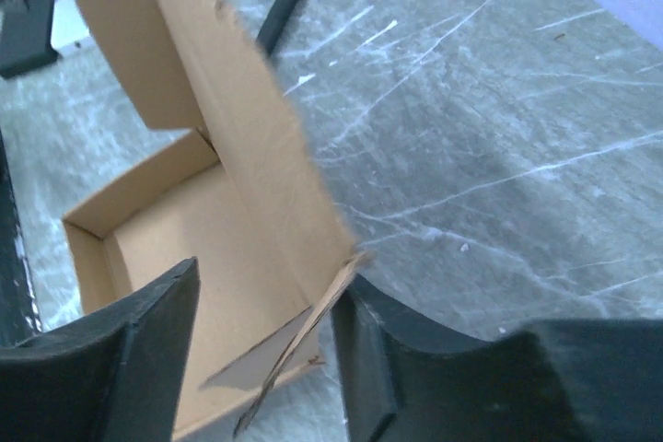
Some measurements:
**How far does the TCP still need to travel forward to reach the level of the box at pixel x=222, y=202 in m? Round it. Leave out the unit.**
0.22

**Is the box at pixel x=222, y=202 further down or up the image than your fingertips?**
up

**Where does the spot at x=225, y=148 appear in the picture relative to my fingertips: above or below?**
above

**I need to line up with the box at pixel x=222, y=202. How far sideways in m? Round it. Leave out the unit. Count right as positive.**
-0.06

